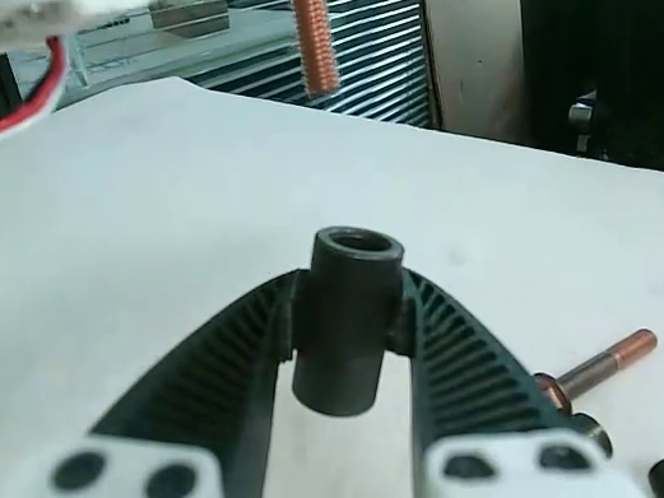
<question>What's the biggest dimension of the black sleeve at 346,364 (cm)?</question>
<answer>It comes to about 4.0cm.</answer>
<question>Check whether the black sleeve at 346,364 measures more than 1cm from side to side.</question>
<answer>Yes.</answer>
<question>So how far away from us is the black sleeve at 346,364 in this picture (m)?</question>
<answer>About 0.119m from the camera.</answer>
